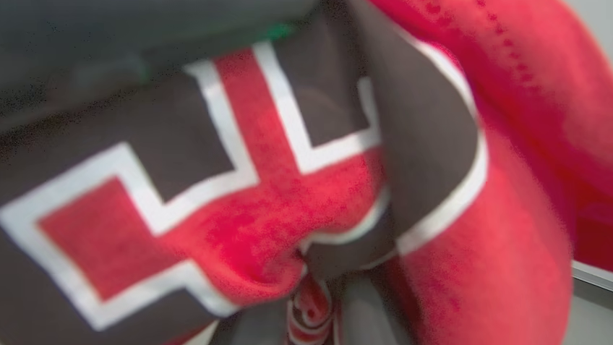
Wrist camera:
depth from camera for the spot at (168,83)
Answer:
2.2 inches.
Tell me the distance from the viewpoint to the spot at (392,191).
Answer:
2.4 inches.
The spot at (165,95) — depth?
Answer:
2.2 inches.
